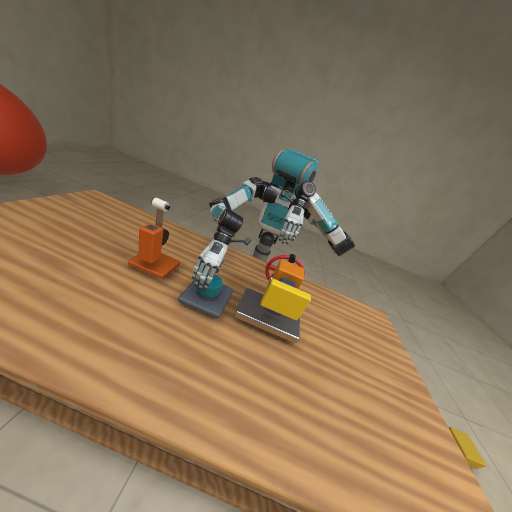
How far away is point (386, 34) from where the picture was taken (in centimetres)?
316.8

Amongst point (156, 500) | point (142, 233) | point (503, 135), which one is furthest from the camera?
point (503, 135)

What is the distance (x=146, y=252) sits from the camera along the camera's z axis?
2.342 feet

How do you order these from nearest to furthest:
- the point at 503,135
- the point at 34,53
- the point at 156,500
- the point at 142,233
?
the point at 142,233 → the point at 156,500 → the point at 34,53 → the point at 503,135

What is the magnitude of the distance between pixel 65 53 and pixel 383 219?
23.192 ft

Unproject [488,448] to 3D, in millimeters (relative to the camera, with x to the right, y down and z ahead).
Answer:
(1874, 1551, 1537)

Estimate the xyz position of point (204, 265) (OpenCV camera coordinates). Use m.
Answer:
(-0.171, 0.032, 0.635)

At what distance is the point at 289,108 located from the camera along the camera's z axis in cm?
387.3

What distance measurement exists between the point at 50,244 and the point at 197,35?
513.7 centimetres

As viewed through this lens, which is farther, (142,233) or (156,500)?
(156,500)

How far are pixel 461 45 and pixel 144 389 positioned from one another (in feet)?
18.86

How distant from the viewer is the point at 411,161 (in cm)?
383.4

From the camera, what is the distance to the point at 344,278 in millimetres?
3226

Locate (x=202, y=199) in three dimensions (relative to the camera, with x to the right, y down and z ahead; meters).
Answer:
(-1.147, -1.211, 4.088)

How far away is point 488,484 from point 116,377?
8.122ft

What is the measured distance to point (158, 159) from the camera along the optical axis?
490.4 centimetres

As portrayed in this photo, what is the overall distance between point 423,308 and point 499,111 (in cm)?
363.1

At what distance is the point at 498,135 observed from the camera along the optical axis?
11.193ft

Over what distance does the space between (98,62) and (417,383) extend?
22.430ft

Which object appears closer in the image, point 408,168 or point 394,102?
point 394,102

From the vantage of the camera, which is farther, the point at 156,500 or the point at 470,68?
the point at 470,68

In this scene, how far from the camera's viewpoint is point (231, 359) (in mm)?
609

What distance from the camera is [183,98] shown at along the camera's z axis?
4.19 meters
